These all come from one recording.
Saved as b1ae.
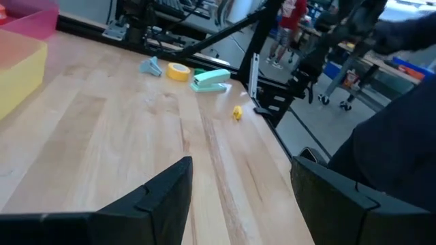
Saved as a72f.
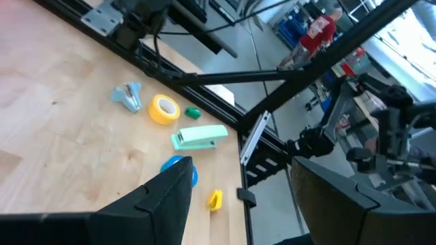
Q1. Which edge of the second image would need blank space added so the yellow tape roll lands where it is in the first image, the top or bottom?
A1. bottom

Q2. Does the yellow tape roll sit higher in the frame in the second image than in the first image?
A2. no

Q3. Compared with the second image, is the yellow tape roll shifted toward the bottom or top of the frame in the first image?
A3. top

